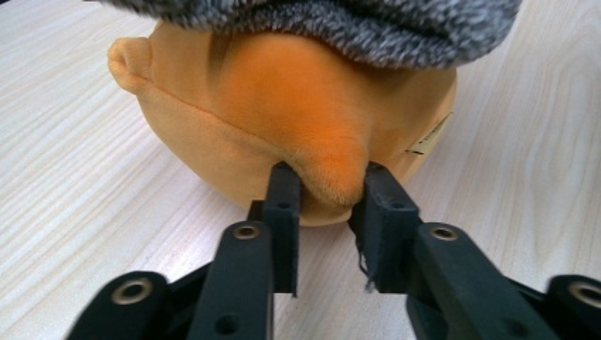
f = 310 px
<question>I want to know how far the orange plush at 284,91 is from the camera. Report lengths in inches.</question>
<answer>About 3.9 inches</answer>
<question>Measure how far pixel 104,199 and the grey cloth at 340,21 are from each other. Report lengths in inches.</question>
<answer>About 6.4 inches</answer>
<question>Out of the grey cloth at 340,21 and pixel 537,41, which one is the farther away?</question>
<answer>Pixel 537,41</answer>
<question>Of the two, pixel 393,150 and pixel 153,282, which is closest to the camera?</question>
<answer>Pixel 153,282</answer>
